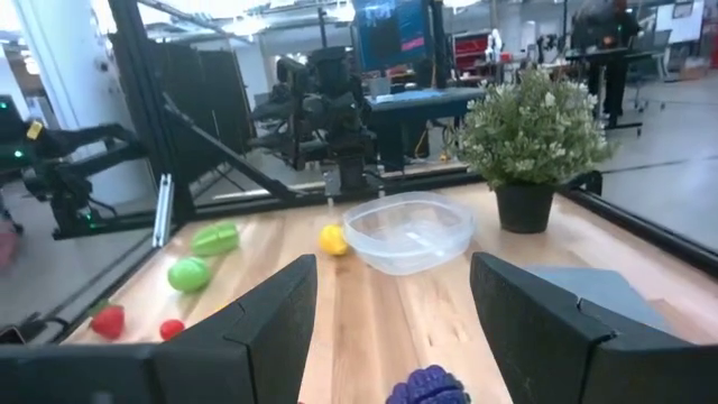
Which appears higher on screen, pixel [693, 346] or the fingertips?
the fingertips
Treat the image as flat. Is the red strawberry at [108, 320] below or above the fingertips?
below
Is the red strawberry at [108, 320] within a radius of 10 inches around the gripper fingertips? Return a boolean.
false
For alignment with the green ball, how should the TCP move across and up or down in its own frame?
left: 9.3 inches and down: 7.8 inches
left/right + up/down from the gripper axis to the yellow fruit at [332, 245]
left: 2.0 inches and down: 7.2 inches
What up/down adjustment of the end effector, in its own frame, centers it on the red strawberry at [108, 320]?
down: 8.3 inches
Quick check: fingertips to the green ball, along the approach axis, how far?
12.3 inches
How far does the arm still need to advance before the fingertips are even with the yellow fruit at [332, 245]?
14.6 inches
